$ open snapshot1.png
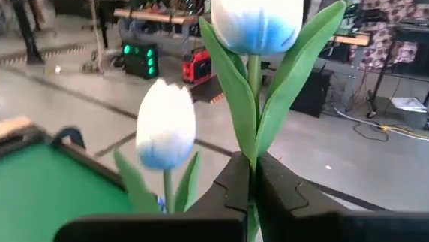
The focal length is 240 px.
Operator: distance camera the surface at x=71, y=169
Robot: Around 0.55 metres.
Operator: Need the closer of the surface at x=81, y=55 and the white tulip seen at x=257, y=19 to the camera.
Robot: The closer one is the white tulip seen at x=257, y=19.
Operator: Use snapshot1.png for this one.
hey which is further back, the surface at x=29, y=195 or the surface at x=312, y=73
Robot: Farther: the surface at x=312, y=73
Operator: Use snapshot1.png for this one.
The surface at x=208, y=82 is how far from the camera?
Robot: I'd estimate 3.36 metres.
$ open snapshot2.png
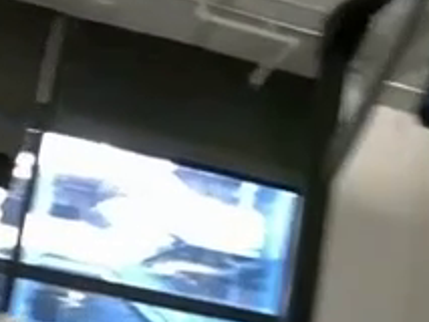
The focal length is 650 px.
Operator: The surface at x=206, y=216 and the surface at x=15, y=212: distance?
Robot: They're about 1.08 metres apart.
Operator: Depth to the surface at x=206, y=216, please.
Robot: I'd estimate 3.76 metres.
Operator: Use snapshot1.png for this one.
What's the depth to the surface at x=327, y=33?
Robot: The camera is 0.10 metres from the surface at x=327, y=33.
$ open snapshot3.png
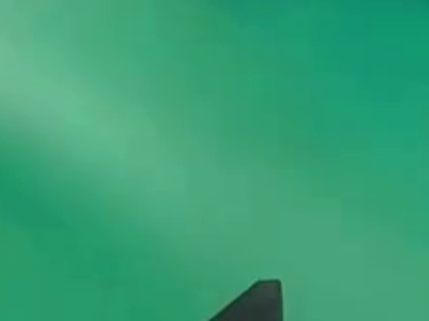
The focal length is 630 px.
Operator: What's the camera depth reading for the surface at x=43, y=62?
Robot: About 0.56 metres.
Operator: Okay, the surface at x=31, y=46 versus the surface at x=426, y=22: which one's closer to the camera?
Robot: The surface at x=426, y=22, by the look of it.
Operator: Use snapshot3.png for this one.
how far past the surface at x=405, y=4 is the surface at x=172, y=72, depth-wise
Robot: That's about 0.07 metres.
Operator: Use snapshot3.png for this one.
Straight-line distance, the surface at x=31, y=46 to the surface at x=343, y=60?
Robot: ~0.29 metres
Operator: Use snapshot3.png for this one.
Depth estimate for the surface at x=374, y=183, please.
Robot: 0.37 metres from the camera.
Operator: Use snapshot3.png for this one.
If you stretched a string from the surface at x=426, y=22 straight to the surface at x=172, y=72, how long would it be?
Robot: approx 0.19 metres
